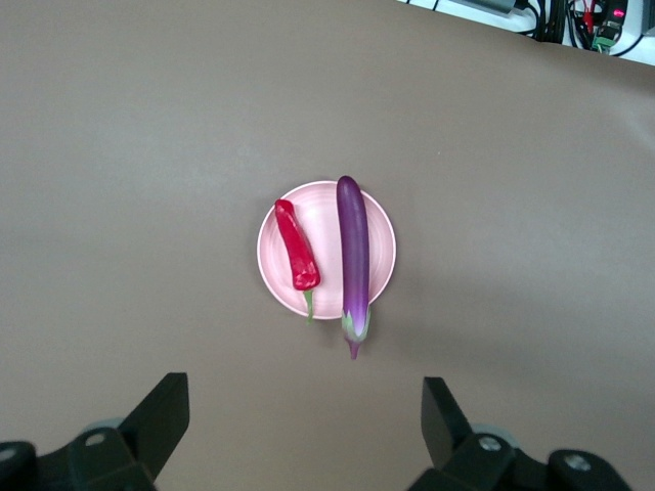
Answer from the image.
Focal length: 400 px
The lateral move that lines the hand up with the purple eggplant at (x=353, y=224) is 40 millimetres right.
The off-center distance of the red chili pepper at (x=305, y=273) from the gripper centerline is 26 millimetres left.
The along-axis distance from the fingertips to the round pale pink plate at (x=314, y=198) works out to 430 millimetres.
Looking through the wrist camera, the vertical separation between the gripper's forward line and the round pale pink plate at (x=314, y=198) is 100 millimetres up.
Along the tool axis, the purple eggplant at (x=353, y=224) sits beyond the tool tip by 380 millimetres.
